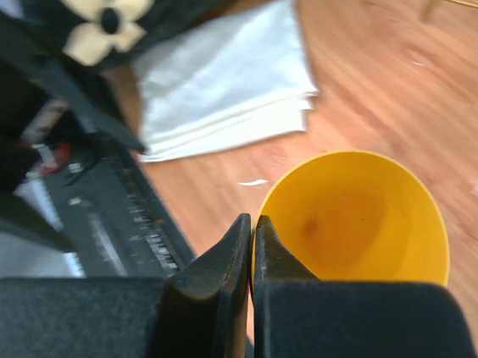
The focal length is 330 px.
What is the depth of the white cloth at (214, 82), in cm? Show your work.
Physical span ≈ 23.4 cm
Opposite edges: (142, 100), (307, 61)
Apparent span = √((307 - 142)² + (100 - 61)²) = 170 px
Depth = focal length · physical span / apparent span = 330 · 23.4 / 170 = 45.4 cm
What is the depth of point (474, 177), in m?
0.337
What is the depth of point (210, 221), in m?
0.411
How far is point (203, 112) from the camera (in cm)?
43.3
